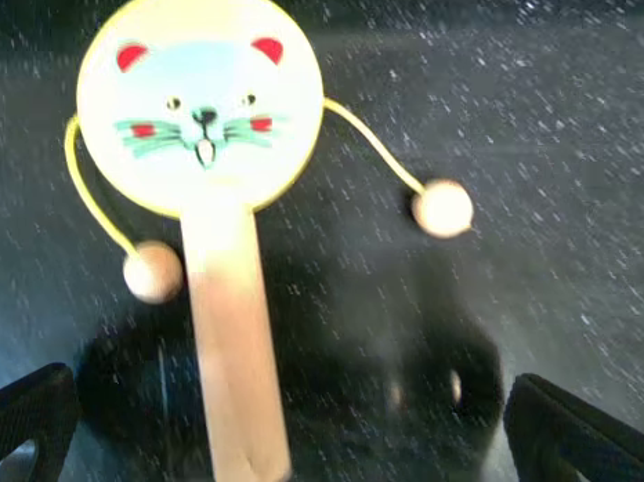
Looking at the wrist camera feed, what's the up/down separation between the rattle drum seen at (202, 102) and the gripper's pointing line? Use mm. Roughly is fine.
57 millimetres up
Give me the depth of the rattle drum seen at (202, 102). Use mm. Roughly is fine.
around 81 millimetres
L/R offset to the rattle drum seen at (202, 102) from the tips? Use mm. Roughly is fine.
17 millimetres to the left
